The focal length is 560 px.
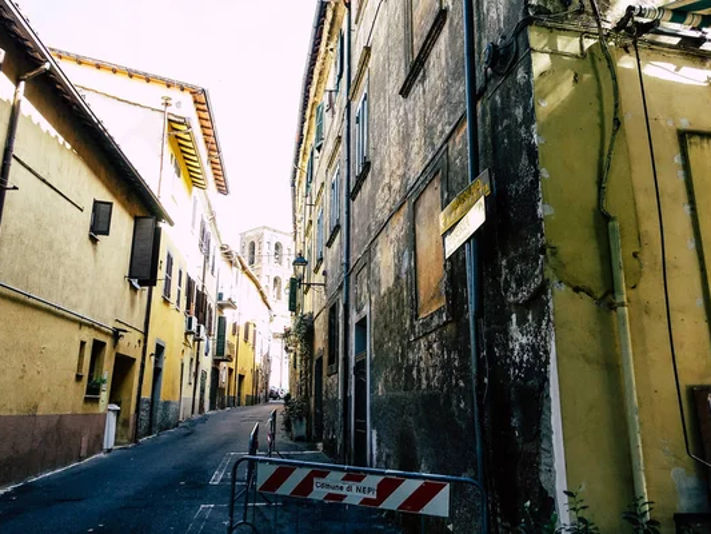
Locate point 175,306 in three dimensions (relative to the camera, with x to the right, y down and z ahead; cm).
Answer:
(-585, 128, 1828)

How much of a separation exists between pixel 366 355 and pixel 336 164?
541 cm

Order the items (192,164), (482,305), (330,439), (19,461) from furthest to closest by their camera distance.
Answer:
(192,164), (330,439), (19,461), (482,305)

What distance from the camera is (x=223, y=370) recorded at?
3423cm

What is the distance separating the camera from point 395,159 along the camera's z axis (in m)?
6.93

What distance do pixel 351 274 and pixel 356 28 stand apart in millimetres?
4398

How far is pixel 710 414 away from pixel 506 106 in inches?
89.7

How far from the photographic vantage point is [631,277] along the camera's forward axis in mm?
3270

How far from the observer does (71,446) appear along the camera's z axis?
32.7 feet

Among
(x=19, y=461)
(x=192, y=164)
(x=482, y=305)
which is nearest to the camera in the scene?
(x=482, y=305)

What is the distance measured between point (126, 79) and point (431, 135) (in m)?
13.7

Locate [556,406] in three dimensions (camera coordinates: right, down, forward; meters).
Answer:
(1.10, 0.76, 3.05)

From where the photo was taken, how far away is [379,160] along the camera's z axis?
7861 mm

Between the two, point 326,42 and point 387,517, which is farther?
point 326,42

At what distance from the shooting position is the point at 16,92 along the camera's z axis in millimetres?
7766

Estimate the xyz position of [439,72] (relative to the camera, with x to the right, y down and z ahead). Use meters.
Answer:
(0.80, -1.85, 5.34)

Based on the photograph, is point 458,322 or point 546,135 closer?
point 546,135

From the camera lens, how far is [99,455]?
447 inches

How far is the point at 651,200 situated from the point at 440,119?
226cm

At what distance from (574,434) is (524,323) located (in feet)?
2.36

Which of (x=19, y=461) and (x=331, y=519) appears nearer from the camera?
(x=331, y=519)

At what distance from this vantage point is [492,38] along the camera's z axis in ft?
13.6

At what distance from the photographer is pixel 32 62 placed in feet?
26.5
